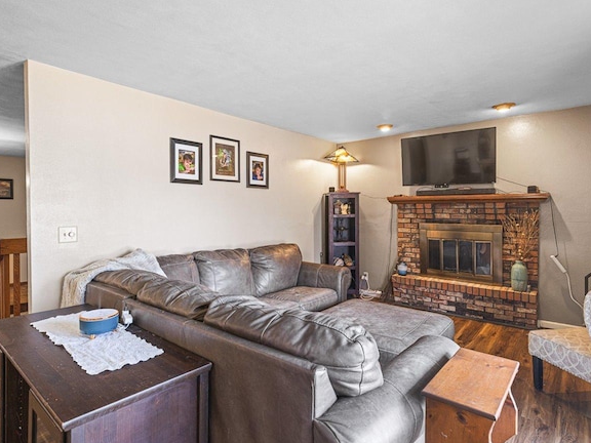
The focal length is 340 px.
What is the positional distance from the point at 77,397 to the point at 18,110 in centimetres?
352

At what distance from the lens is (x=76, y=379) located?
3.96 ft

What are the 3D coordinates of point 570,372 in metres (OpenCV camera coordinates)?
(1.73, 0.95, 2.15)

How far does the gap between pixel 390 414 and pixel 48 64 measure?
2.90m

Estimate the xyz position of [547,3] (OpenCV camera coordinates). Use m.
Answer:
(1.23, -1.06, 1.63)

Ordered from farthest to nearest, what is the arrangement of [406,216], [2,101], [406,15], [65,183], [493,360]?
1. [406,216]
2. [2,101]
3. [65,183]
4. [406,15]
5. [493,360]

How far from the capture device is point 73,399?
3.55 ft

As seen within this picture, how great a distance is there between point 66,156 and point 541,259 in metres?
4.55

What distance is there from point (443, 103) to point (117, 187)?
9.88 ft

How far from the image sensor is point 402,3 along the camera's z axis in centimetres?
164

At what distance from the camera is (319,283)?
12.3 ft

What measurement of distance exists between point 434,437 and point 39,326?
6.06 feet

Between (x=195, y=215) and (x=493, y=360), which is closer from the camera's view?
(x=493, y=360)

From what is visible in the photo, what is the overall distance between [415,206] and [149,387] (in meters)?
3.97

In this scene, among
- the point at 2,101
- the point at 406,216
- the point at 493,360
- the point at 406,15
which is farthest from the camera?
the point at 406,216

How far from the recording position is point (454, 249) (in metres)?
4.23

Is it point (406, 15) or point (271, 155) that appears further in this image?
point (271, 155)

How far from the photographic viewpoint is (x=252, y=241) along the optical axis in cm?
396

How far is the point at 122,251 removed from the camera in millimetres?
2814

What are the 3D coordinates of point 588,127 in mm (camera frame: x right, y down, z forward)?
(2922, -937, 3349)

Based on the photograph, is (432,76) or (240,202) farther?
(240,202)

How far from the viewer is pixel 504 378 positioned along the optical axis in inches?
48.6

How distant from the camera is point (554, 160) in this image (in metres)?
3.55
